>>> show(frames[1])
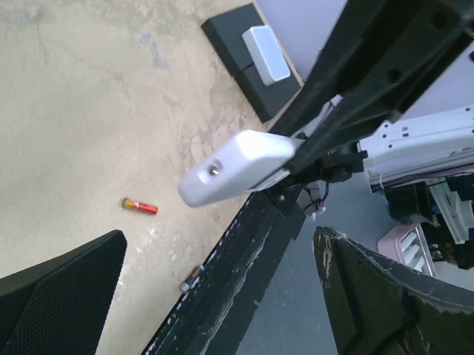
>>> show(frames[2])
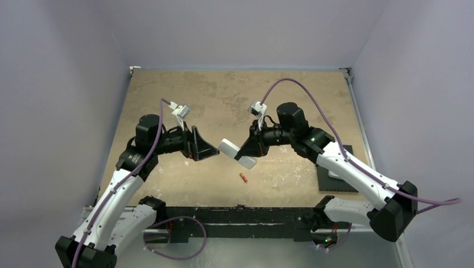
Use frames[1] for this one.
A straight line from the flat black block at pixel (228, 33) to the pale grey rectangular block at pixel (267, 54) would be 7.8 cm long.
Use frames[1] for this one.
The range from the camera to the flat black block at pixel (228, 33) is 55.8 cm.
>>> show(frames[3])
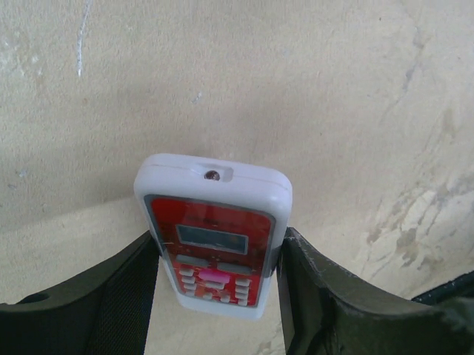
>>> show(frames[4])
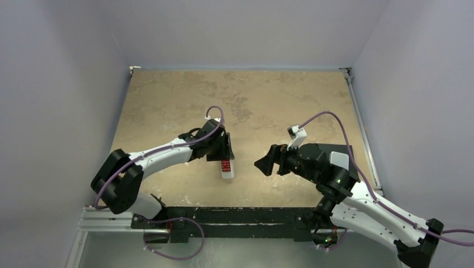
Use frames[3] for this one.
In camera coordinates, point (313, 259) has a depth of 10.2 cm.
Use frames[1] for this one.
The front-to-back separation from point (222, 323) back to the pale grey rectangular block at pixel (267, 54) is 16.4 cm.
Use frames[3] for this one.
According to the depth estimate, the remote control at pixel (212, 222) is 11.1 cm from the camera.
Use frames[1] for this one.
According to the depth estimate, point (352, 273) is 10.3 cm from the camera.
